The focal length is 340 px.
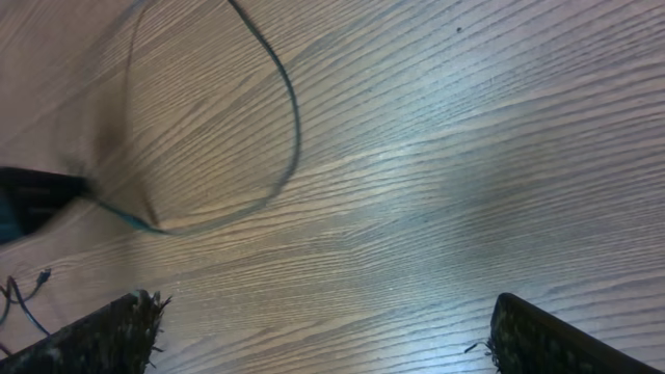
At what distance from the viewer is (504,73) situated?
11.03 inches

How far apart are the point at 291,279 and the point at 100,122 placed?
0.343 meters

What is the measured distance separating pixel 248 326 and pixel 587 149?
0.399 metres

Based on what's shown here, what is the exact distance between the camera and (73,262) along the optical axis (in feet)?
1.731

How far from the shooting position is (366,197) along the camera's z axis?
13.36 inches

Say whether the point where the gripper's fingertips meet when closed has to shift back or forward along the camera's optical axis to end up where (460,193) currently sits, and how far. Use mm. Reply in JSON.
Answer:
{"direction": "forward", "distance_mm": 211}

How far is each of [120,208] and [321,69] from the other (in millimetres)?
349

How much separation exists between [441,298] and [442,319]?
0.071 feet

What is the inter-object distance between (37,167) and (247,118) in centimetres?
40.1

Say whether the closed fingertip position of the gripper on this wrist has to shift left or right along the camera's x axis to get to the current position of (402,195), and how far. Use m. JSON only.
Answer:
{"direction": "right", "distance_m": 0.071}

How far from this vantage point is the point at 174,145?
419mm

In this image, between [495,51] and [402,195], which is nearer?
[495,51]

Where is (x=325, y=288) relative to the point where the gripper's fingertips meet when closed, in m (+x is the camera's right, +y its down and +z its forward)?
(-0.004, 0.078, 0.276)

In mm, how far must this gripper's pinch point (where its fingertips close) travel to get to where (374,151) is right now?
248

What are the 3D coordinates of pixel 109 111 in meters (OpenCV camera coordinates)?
(-0.296, -0.099, 0.451)

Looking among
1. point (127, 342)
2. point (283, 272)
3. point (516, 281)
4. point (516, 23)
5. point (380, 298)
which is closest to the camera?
point (127, 342)

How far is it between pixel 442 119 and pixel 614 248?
0.568 feet

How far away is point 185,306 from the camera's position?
453 mm

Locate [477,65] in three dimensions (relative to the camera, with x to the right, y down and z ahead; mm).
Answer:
(127, -102, 287)

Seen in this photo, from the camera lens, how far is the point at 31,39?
1.595 feet

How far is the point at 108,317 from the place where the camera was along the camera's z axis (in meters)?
0.074

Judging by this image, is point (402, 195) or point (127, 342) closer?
point (127, 342)

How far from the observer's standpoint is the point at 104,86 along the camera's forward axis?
0.448 meters

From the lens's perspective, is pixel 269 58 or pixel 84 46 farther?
pixel 84 46

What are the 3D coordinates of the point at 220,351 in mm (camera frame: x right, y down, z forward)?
(-143, 219, 442)

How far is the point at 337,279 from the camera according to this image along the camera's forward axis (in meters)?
0.365

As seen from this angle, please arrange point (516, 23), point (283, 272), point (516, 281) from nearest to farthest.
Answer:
point (516, 23) < point (516, 281) < point (283, 272)
